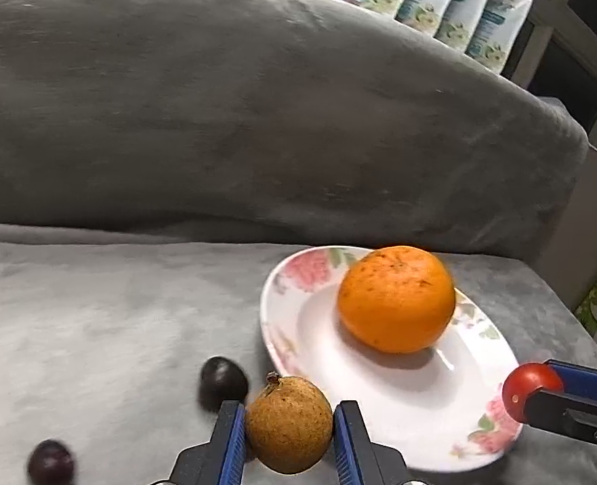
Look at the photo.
Of pixel (247,299) and pixel (41,70), the lower depth value goes to pixel (41,70).
The camera is separated from pixel (122,367) by 19.4 centimetres.
The nearer to the camera, of pixel (7,284) and pixel (430,32), is pixel (7,284).
The scene depth at pixel (271,88) is 25.8 centimetres.
From the lens, pixel (83,135) is about 22.8 centimetres away.
The distance from pixel (122,367) to pixel (430,32) is 50.0 centimetres.
